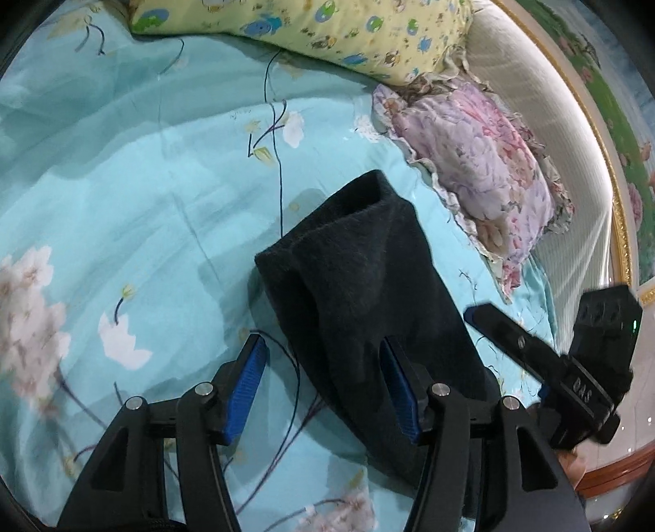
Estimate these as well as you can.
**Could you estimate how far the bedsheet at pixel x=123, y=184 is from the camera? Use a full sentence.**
The scene depth at the bedsheet at pixel x=123, y=184 is 9.2 cm.

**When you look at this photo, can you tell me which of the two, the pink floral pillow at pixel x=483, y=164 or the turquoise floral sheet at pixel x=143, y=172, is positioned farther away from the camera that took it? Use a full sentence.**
Looking at the pink floral pillow at pixel x=483, y=164 and the turquoise floral sheet at pixel x=143, y=172, the one further back is the pink floral pillow.

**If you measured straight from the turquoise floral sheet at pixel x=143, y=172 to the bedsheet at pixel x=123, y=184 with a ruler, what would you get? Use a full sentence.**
Taking depth into account, the turquoise floral sheet at pixel x=143, y=172 and the bedsheet at pixel x=123, y=184 are 1.3 cm apart.

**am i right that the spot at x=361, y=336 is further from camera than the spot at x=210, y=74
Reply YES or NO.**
NO

